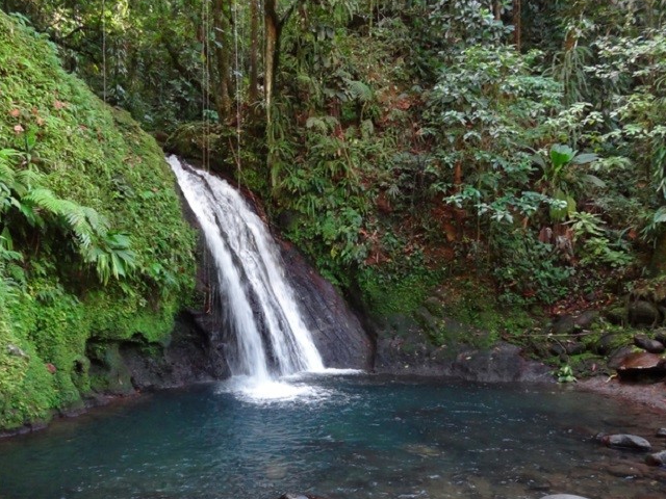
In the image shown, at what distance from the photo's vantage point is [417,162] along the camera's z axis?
13.0 meters

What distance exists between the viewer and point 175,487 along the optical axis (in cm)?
520

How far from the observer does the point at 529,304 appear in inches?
468

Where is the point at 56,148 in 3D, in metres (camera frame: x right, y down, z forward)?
(-3.96, -1.46, 7.78)

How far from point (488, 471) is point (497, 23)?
1040cm

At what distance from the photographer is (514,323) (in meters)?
11.6

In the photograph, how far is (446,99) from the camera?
11904mm

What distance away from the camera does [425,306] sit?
1192cm

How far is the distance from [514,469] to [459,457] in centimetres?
58

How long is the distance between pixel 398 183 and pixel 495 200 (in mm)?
2259

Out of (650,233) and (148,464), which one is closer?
(148,464)

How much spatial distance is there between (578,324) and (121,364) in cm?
842

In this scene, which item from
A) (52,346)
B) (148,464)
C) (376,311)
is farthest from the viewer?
(376,311)

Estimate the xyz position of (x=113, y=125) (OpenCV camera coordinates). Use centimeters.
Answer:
(-411, -233, 1025)

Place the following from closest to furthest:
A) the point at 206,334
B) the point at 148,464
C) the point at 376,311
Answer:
the point at 148,464, the point at 206,334, the point at 376,311

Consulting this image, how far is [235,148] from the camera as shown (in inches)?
524

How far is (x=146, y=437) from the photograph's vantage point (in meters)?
6.57

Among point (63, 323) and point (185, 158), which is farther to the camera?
point (185, 158)

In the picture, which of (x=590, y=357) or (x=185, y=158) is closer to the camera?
(x=590, y=357)

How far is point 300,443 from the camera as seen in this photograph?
21.4 ft

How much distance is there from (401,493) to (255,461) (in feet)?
5.35

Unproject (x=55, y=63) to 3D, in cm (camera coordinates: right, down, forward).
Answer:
(-457, -307, 895)

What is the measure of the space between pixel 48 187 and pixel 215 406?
3836 mm
